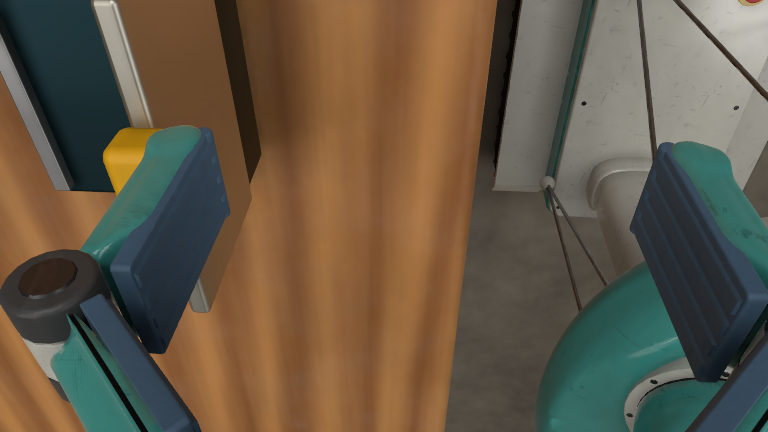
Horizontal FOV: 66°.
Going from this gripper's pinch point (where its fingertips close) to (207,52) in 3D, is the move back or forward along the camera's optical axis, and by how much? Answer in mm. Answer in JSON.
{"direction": "forward", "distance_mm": 87}

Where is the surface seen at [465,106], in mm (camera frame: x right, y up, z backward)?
(42, 57, -304)

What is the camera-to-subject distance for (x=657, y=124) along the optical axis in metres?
1.04

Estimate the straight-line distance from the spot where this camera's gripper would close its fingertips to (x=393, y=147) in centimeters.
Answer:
19.0

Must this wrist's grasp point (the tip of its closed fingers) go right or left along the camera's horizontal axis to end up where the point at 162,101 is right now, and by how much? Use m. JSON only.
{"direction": "left", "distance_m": 0.080}

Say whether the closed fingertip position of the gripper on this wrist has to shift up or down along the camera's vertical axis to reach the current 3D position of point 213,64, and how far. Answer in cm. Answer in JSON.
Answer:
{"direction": "up", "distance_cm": 5.0}

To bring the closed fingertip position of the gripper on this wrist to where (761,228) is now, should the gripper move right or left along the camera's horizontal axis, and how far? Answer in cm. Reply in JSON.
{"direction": "right", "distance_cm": 5.7}

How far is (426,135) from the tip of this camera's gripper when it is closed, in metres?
0.18

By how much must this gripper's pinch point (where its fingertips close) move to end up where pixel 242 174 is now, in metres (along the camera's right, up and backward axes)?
(-0.076, 0.010, -0.139)

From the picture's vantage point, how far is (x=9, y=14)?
0.24m

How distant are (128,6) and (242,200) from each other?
0.12m

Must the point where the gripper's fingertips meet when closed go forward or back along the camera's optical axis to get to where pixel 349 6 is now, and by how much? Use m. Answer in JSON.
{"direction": "forward", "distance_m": 0.138}

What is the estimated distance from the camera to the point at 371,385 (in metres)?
0.47

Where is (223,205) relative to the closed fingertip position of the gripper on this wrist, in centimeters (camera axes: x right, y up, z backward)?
(-4.8, -0.7, -0.3)

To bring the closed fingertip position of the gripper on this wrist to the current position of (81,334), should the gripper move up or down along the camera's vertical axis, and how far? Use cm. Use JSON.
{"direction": "down", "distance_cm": 2.7}

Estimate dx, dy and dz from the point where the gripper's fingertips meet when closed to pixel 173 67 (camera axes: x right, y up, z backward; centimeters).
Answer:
(-7.9, 4.0, -5.7)

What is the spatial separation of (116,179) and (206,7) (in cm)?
8.2

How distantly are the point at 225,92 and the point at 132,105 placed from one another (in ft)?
0.24

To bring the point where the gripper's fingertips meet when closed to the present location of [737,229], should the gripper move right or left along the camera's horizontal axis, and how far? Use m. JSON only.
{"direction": "right", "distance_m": 0.051}

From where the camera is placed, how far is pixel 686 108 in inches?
39.86
